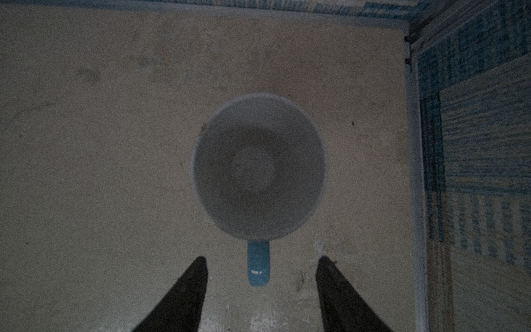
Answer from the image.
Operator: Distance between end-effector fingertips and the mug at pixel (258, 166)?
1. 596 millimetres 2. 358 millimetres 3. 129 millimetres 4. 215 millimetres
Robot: 3
